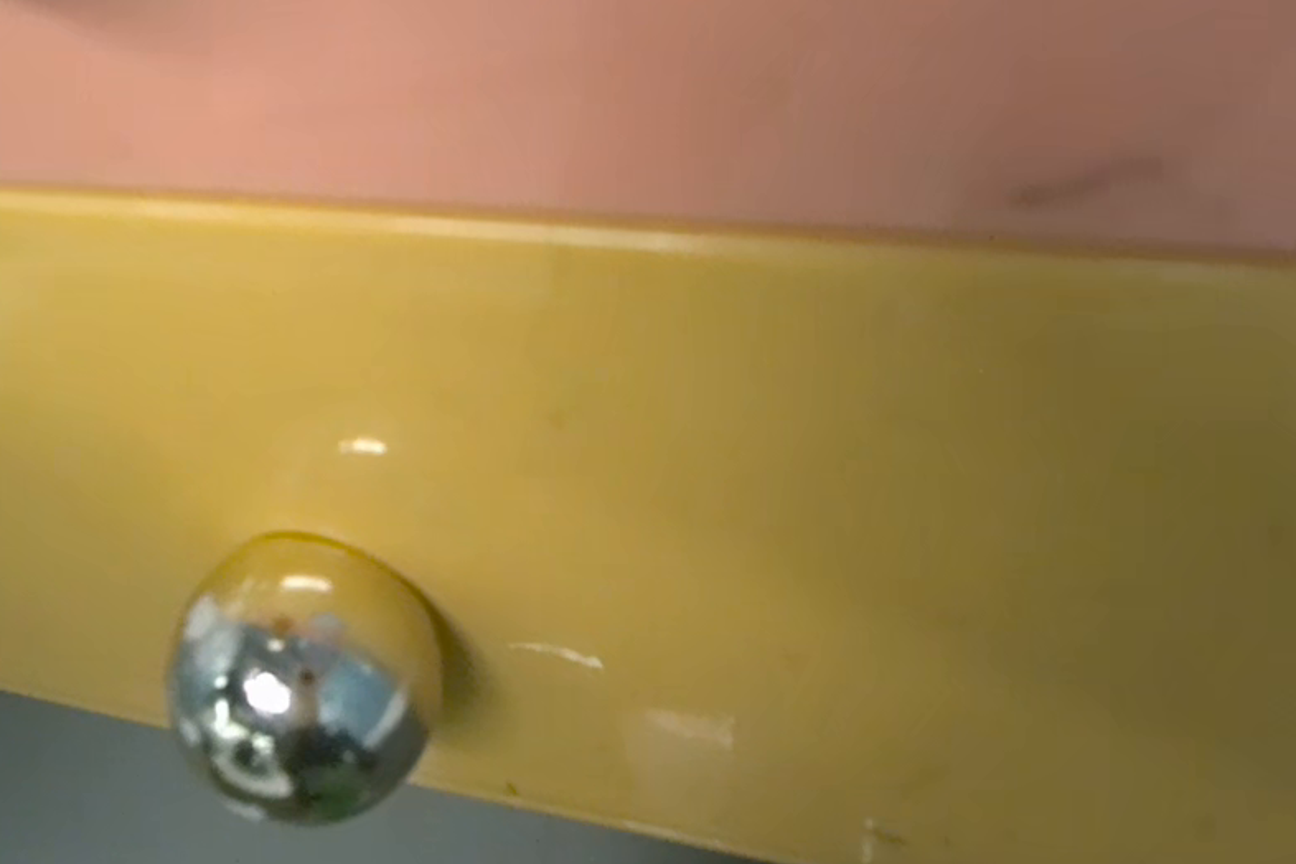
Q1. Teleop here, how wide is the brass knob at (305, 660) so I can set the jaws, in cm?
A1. 2.2

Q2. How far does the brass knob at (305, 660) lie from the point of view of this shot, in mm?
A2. 87

